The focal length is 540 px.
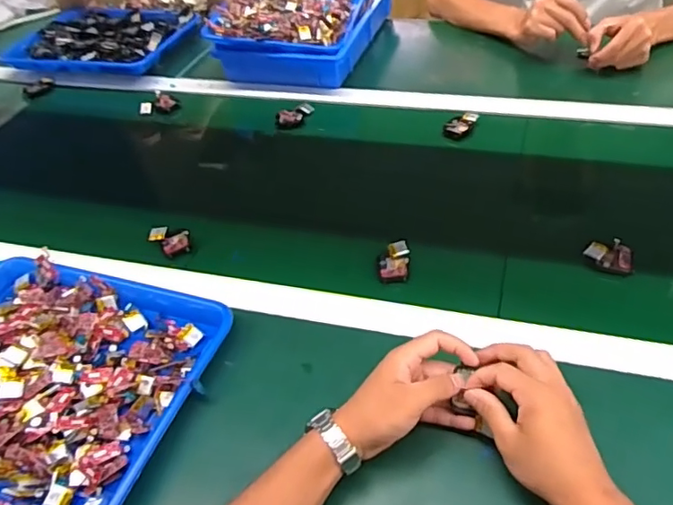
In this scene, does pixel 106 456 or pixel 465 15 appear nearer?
pixel 106 456

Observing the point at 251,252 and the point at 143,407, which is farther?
the point at 251,252

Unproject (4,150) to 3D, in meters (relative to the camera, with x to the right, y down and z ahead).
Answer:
(-0.898, -0.280, 1.602)

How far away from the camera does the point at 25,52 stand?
3.639ft

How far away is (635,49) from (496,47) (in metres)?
0.254

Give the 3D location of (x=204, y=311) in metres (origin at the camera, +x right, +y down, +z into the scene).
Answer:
(-0.142, 0.065, 0.616)

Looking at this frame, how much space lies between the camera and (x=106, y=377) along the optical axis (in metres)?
0.566

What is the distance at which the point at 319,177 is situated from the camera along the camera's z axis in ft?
4.695

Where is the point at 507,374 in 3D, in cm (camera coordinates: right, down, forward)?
(14.1, 9.9, 42.8)

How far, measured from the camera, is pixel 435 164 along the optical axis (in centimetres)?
133.0

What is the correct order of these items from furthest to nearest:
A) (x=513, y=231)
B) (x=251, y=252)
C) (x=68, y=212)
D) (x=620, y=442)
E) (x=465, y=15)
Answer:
(x=68, y=212) → (x=513, y=231) → (x=465, y=15) → (x=251, y=252) → (x=620, y=442)

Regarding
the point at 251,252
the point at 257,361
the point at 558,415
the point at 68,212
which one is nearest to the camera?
the point at 558,415

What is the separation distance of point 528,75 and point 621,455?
0.704m

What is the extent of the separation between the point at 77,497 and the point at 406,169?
1047mm

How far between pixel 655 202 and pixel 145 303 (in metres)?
1.021

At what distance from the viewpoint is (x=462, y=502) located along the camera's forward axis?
1.443ft

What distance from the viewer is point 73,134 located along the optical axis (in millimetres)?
1840

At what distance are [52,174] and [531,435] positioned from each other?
1.791 meters

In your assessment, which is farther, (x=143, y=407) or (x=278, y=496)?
(x=143, y=407)

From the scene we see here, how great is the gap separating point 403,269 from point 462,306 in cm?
8.1

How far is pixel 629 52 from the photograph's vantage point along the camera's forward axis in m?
0.801

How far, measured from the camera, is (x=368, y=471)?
47.3 cm

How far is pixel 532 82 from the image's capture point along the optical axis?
36.49 inches
